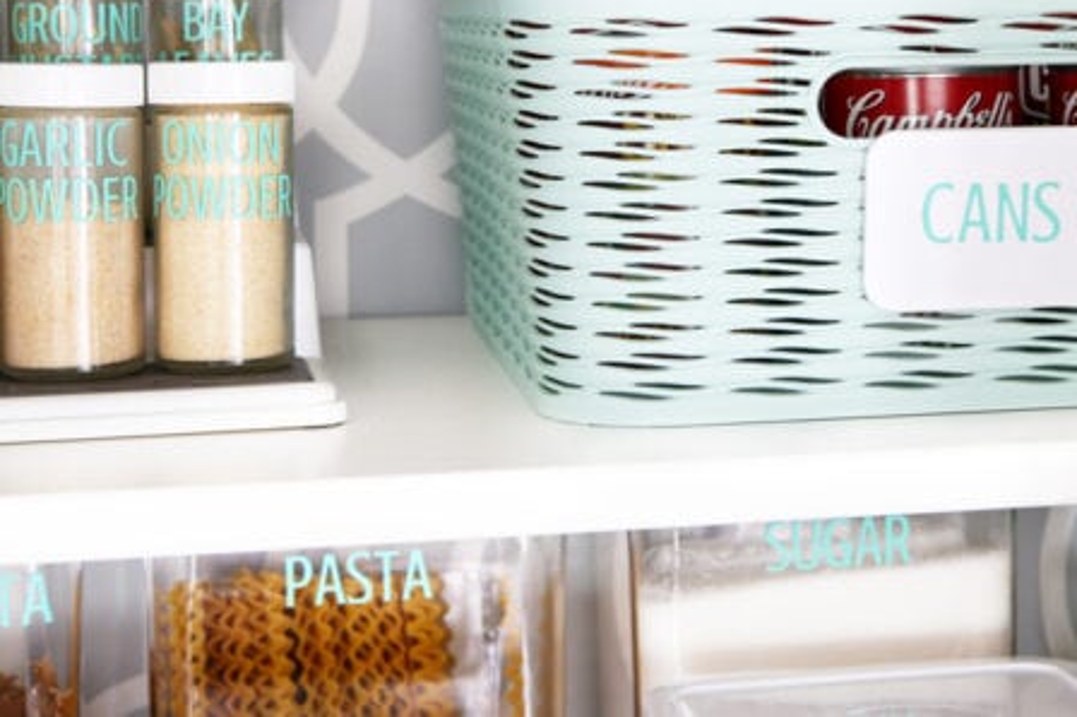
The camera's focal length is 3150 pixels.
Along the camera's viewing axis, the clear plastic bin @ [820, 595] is 51.7 in out.
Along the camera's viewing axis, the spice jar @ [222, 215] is 46.7 in out.
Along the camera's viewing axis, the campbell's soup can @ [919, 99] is 46.3 in out.
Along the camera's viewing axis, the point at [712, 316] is 46.1 in out.
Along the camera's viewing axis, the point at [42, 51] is 46.8 in out.
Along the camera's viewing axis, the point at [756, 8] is 45.5 in out.
